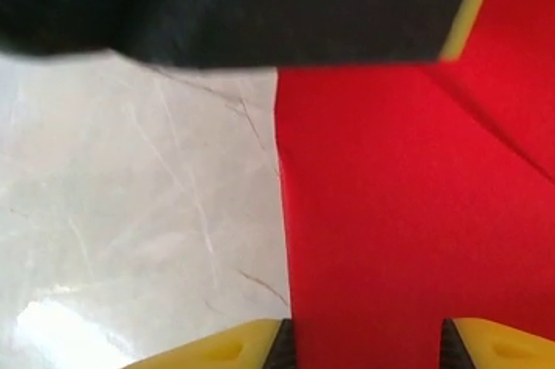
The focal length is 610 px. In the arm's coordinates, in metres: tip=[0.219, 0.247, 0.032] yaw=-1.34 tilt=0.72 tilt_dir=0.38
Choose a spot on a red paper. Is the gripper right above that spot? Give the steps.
Red paper: pixel (418, 224)
Spot straight below the gripper: (384, 335)
Error right in the image: about 0.007 m
Error up in the image: about 0.021 m
Image right, in the arm's axes = (cos(yaw), sin(yaw)) = (cos(-1.34), sin(-1.34)) = (0.229, -0.973)
Image up, in the arm's axes = (-sin(yaw), cos(yaw)) = (0.973, 0.229)
Move = error right * image right + error up * image up = 0.007 * (0.229, -0.973) + 0.021 * (0.973, 0.229) = (0.022, -0.002) m
New position = tip + move = (0.219, 0.247) + (0.022, -0.002) = (0.241, 0.245) m
Length of the move = sqrt(0.022^2 + (-0.002)^2) = 0.022 m
Lined up (within 0.02 m)? 0.022 >= 0.02, so no
